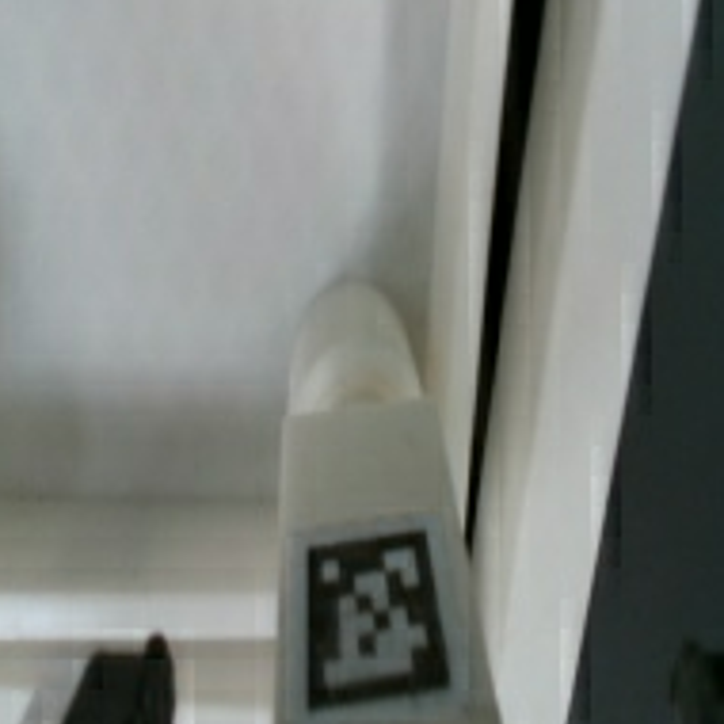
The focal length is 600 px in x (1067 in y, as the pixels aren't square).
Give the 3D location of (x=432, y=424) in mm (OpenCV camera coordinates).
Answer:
(13, 7, 113)

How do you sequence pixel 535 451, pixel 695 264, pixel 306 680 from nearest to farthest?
pixel 306 680
pixel 535 451
pixel 695 264

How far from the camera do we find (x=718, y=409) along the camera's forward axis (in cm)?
16.9

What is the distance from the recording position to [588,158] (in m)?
0.12

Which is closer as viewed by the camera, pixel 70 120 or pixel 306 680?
pixel 306 680

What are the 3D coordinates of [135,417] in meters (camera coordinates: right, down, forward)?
(-0.056, 0.008, 0.152)

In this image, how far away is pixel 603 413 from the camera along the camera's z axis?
13.4 cm

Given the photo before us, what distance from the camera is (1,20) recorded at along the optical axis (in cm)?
13.4

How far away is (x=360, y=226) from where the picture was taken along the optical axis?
0.15 metres

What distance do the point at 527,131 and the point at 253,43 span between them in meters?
0.06

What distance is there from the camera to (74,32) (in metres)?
0.14

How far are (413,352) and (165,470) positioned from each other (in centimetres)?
6.5

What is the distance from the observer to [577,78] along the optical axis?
121 mm

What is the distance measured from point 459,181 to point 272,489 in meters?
0.07

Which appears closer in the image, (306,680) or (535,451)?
(306,680)

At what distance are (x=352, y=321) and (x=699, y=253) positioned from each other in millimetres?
95

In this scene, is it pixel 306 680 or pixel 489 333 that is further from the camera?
pixel 489 333

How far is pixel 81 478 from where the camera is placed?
0.504ft

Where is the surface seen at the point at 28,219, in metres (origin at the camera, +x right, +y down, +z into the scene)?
(-0.076, -0.018, 0.142)

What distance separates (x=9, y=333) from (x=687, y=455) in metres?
0.18

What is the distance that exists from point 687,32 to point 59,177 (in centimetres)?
13.6

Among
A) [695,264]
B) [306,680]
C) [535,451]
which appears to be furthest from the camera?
[695,264]

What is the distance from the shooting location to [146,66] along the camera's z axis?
0.14m
